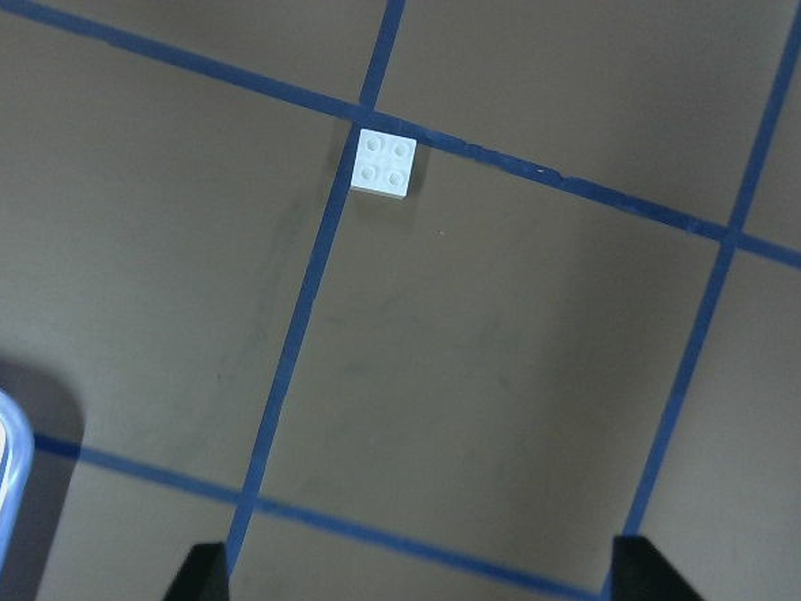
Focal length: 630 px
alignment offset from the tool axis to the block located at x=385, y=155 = 0.003 meters to the left and 0.131 meters up
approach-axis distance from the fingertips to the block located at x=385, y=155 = 0.210 meters
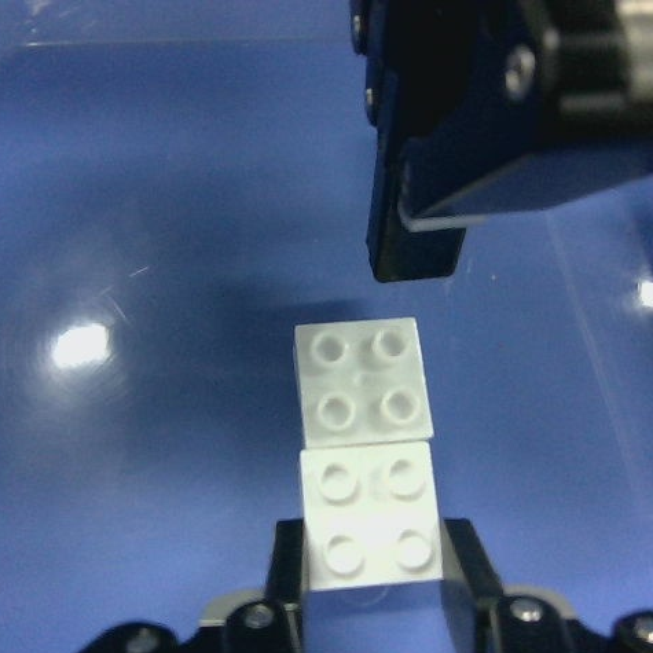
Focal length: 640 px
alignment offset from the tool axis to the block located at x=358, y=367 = 0.004 meters to the left and 0.048 meters up
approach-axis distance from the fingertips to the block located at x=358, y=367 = 0.006 meters
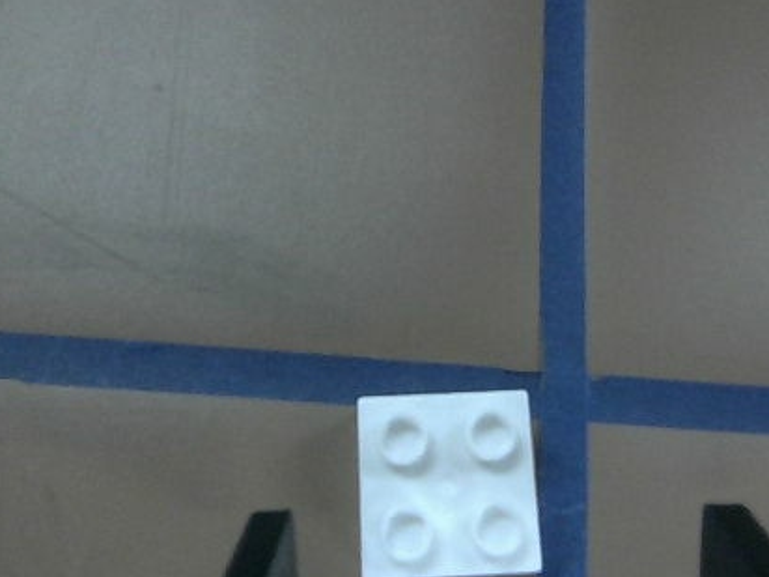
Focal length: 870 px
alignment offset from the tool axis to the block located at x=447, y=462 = 0.009 meters to the left and 0.016 meters up
